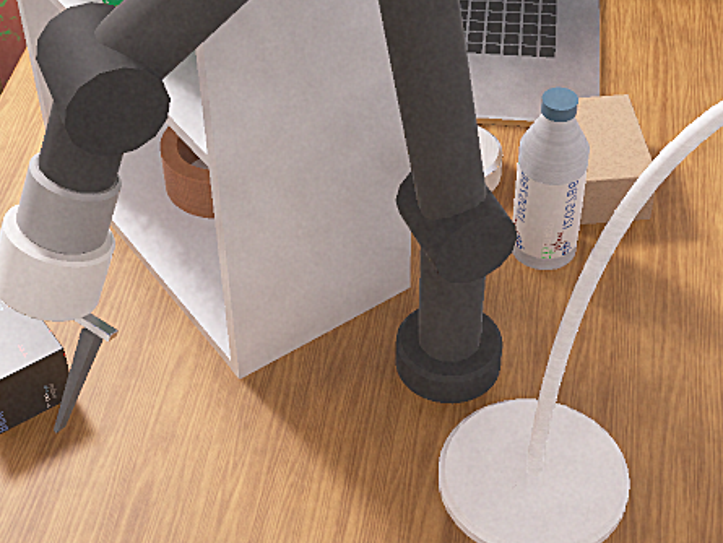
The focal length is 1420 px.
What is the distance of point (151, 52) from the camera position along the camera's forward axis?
0.859 metres

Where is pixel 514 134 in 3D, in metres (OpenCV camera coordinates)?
(0.152, -0.137, 1.422)

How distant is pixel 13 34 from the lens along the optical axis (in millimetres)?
2665

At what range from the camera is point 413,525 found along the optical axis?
3.634ft

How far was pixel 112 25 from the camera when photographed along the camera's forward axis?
0.861 m

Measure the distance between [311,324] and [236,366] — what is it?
0.075 metres

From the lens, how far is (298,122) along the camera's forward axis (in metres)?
1.056

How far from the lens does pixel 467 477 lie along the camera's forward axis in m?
1.117

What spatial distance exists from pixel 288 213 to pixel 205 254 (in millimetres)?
201

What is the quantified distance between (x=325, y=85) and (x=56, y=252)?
0.246m

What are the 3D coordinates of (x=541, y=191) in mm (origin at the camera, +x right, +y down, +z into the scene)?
(155, -69, 1225)

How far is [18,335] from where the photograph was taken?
1.161 m

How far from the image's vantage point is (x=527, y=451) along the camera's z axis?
3.719 ft

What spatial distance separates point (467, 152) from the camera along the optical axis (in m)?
1.008

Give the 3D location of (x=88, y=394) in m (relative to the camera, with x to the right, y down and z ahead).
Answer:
(-0.231, 0.104, 1.198)
